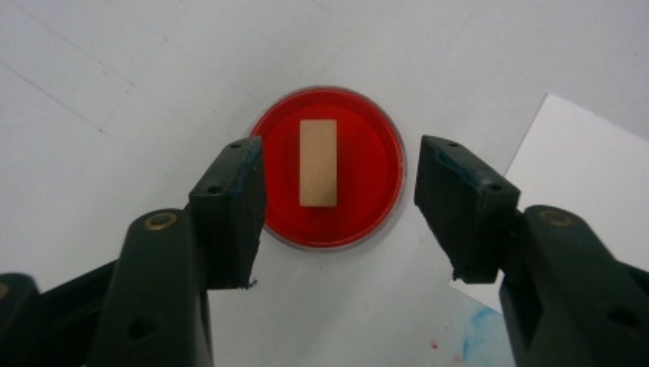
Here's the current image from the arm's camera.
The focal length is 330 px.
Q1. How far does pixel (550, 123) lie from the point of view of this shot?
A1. 16.9 centimetres

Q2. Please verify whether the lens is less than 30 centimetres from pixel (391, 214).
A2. yep

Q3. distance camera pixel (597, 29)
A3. 17.0 centimetres

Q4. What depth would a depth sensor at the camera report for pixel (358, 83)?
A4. 17.4 centimetres

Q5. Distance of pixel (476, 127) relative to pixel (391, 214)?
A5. 6.3 centimetres

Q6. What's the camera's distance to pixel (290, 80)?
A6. 17.6 centimetres

